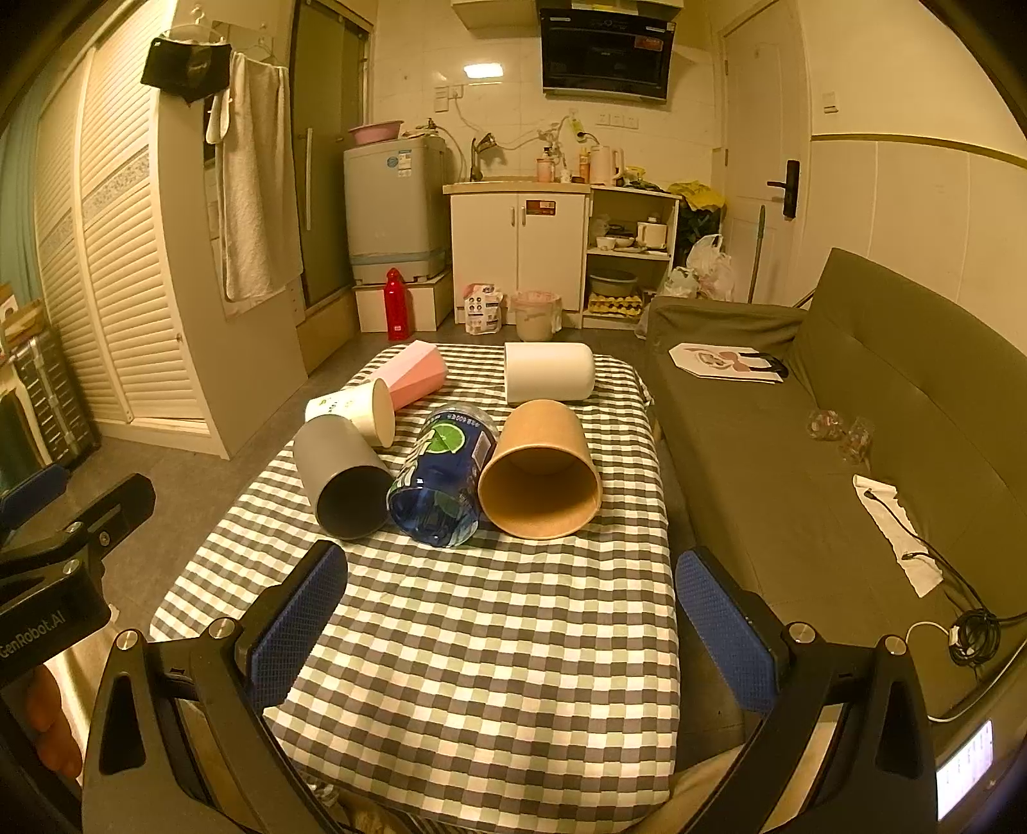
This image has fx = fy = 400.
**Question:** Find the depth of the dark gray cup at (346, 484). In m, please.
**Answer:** 0.320 m.

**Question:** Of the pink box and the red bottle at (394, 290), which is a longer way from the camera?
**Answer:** The red bottle.

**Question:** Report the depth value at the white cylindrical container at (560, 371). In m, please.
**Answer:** 0.437 m.

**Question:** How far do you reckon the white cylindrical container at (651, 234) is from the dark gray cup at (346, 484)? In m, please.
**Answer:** 2.148 m.

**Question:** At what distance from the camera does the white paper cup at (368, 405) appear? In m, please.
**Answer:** 0.352 m.

